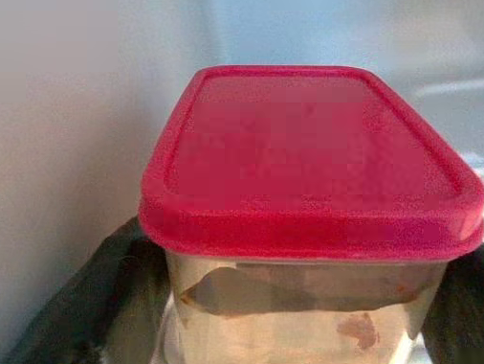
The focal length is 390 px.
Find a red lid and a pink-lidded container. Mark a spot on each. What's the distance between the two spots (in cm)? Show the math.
Red lid: pixel (281, 162), depth ≈ 7.6 cm
Pink-lidded container: pixel (309, 208), depth ≈ 6.2 cm
Difference across the image ≈ 0.8 cm
Depth difference = 7.6 − 6.2 = 1.4 cm
Distance = √(difference across the image² + depth difference²) = √(0.8² + 1.4²) = 1.6 cm
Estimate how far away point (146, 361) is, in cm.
8.0
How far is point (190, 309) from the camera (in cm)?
7.4
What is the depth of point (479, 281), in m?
0.069
